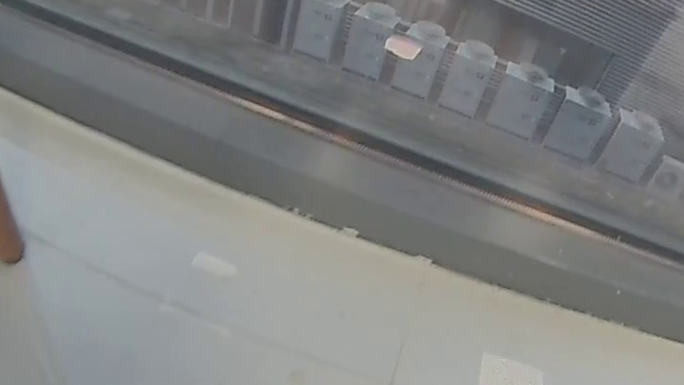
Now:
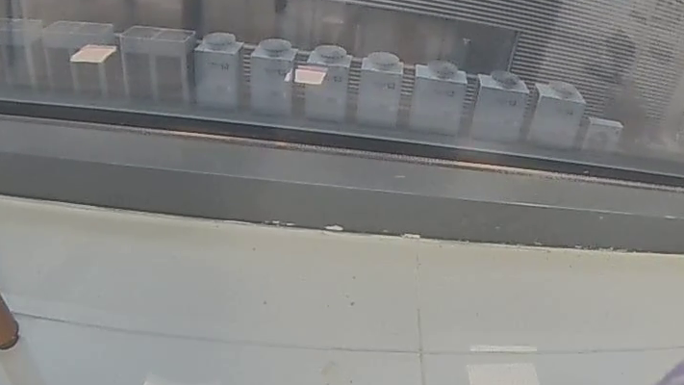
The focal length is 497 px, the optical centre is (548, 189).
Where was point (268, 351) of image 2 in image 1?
[246, 340]
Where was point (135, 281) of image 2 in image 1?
[145, 233]
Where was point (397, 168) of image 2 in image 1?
[427, 188]
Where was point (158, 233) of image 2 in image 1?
[182, 190]
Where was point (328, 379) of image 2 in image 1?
[293, 384]
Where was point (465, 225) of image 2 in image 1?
[478, 263]
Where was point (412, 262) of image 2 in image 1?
[415, 286]
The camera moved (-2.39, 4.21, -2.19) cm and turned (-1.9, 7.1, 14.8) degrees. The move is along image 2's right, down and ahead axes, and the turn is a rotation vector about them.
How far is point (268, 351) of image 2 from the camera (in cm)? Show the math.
In image 1: (246, 340)
Lens distortion: too large to triangulate
Estimated depth ~ 32.8 cm
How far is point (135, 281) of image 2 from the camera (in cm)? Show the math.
In image 1: (145, 233)
Lens distortion: too large to triangulate
Estimated depth ~ 33.0 cm
